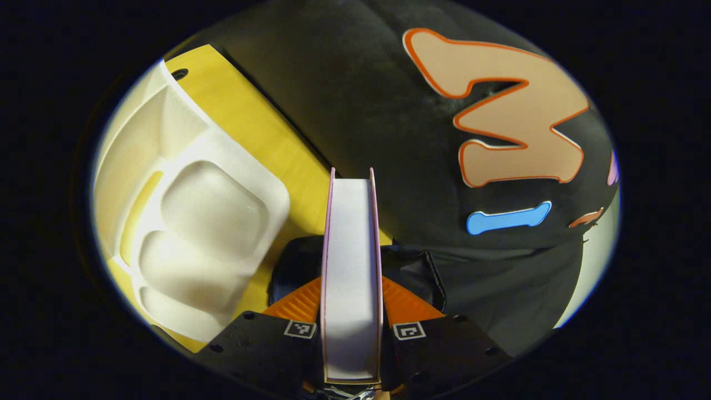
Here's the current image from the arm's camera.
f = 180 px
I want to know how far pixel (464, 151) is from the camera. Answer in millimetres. 255
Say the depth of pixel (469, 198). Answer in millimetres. 366
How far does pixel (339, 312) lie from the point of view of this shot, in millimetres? 81
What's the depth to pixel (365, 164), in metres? 0.397
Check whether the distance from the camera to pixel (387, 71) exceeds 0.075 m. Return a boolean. True
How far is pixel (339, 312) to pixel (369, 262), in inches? 1.6
